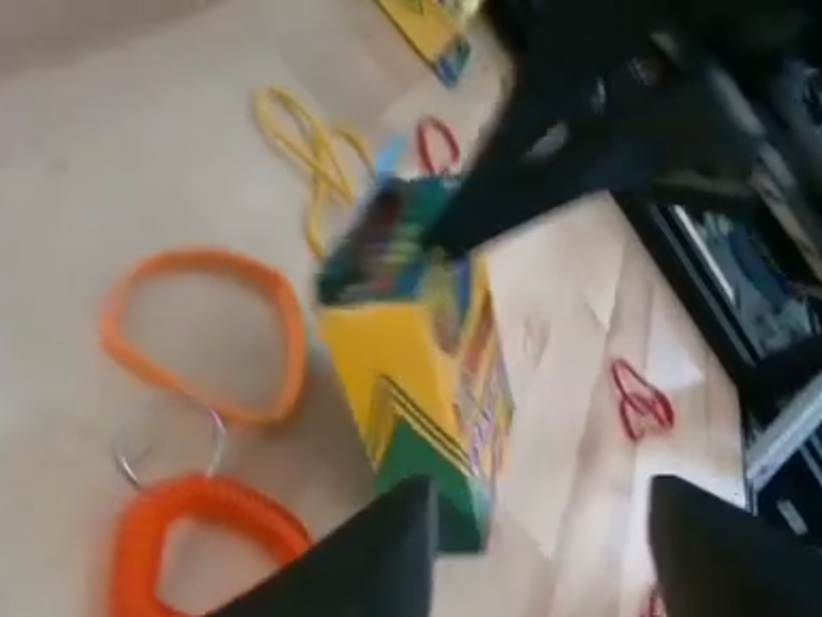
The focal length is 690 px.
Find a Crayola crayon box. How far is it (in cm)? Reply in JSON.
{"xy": [404, 306], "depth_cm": 16.2}
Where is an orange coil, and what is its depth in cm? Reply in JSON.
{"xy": [195, 498], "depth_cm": 17.3}
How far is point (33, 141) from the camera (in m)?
0.179
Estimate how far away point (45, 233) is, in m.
0.172
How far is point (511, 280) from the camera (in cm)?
36.2
